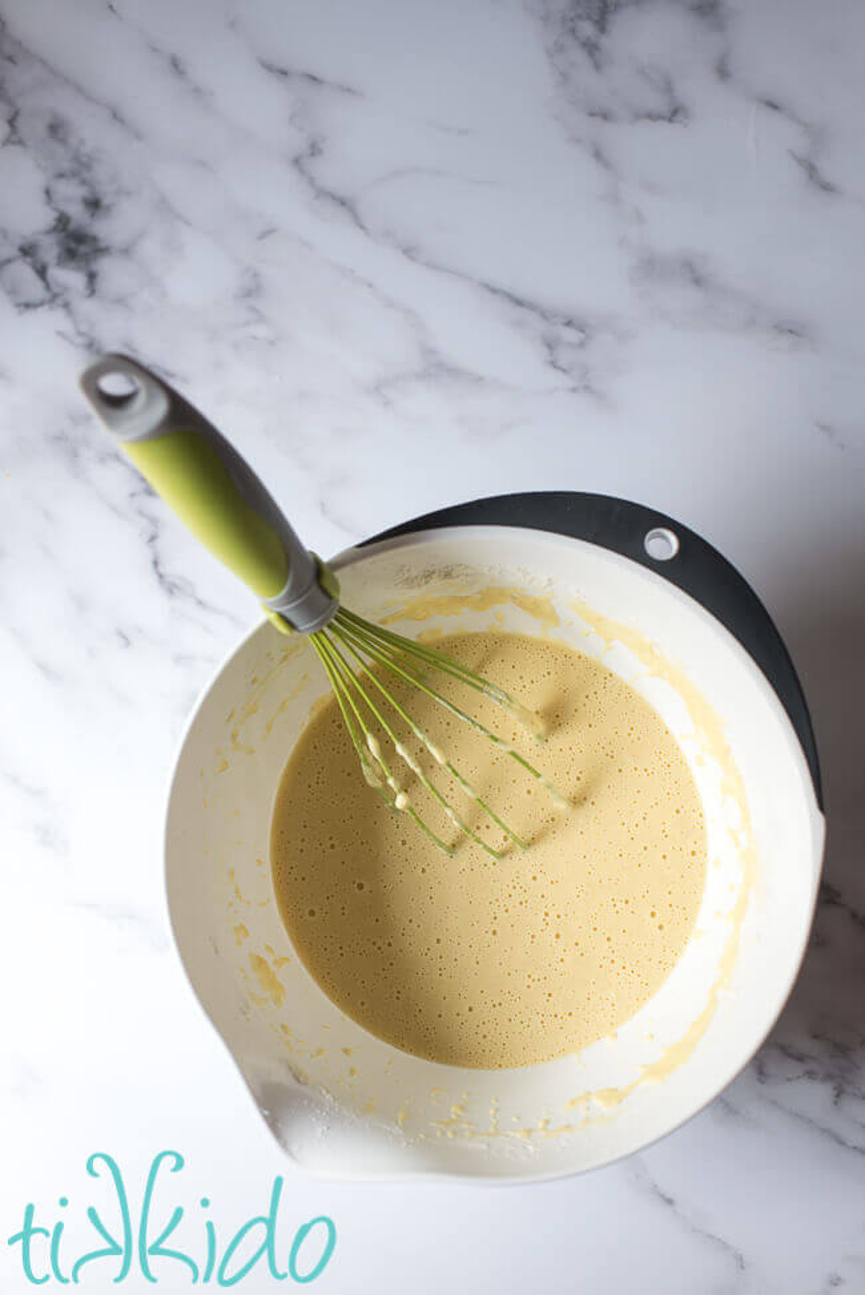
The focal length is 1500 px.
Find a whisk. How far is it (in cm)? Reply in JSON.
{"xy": [300, 594], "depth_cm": 52.0}
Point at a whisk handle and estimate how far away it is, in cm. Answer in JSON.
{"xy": [210, 491], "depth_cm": 47.1}
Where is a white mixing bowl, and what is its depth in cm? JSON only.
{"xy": [720, 743], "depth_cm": 62.6}
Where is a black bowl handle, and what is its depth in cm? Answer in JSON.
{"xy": [679, 571], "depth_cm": 58.3}
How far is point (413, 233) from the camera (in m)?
0.664
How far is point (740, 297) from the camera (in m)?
0.654
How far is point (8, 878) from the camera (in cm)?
67.7
